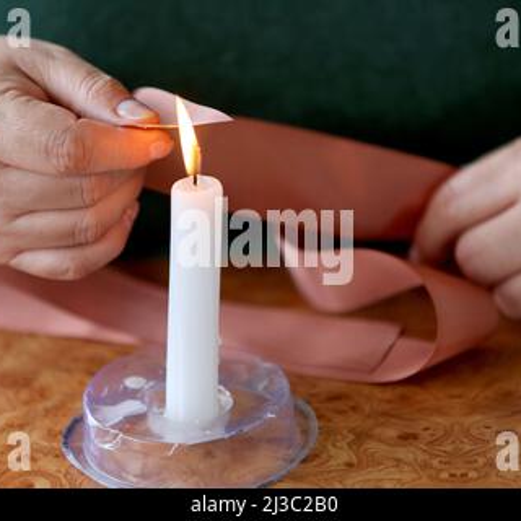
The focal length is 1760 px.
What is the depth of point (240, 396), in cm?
73.5
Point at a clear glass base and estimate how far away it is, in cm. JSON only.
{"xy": [189, 451], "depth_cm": 69.8}
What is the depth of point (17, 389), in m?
0.776
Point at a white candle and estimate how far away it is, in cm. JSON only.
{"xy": [194, 292], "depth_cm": 68.3}
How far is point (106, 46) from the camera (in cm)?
87.5
